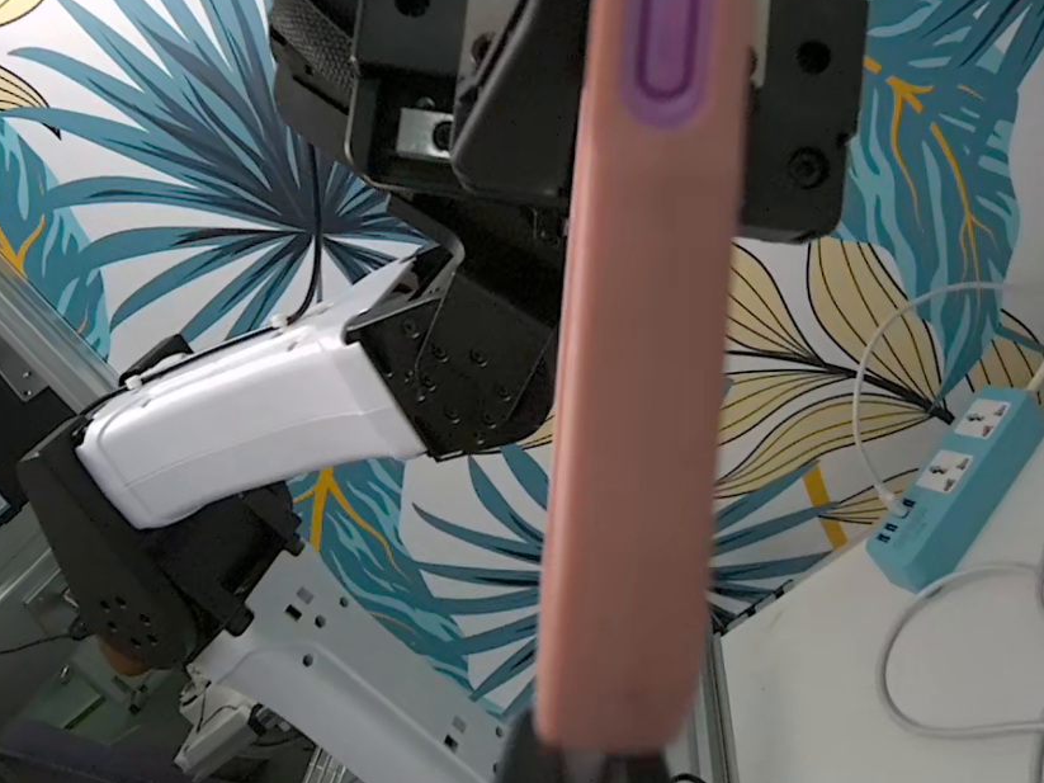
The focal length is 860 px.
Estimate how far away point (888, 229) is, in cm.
68.3
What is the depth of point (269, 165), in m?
0.70
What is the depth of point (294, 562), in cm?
43.6
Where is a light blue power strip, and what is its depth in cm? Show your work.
Position in the image: (948, 503)
Opposite edges: (894, 582), (1022, 391)
Size in pixels = √((1022 - 894)² + (582 - 391)²) = 230 px
Actual size ≈ 16.3 cm
Distance = focal length · actual size / size in pixels = 860 · 16.3 / 230 = 60.9 cm
